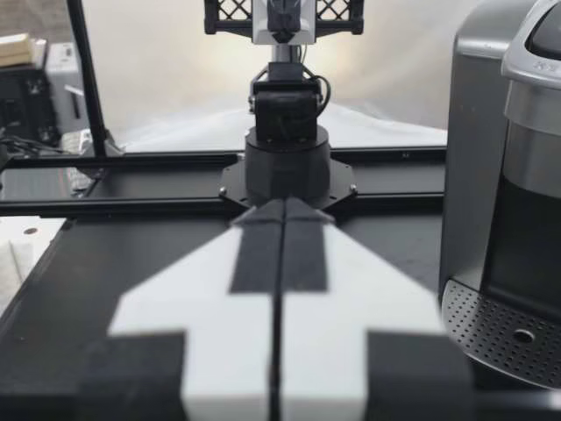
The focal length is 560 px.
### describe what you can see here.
a black and white gripper reaches out over a black table, with a robot arm mounted on a round black base at the far side. a silver and black appliance that looks like a coffee maker stands on the right. behind the table there's a pale, translucent sheet, and some equipment is cluttered in the background on the left.

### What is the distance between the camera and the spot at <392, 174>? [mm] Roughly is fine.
873 mm.

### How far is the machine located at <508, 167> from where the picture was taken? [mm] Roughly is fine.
458 mm.

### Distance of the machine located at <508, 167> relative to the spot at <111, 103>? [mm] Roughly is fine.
749 mm.

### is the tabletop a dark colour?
yes, the tabletop is black.

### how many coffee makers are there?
there's one coffee maker.

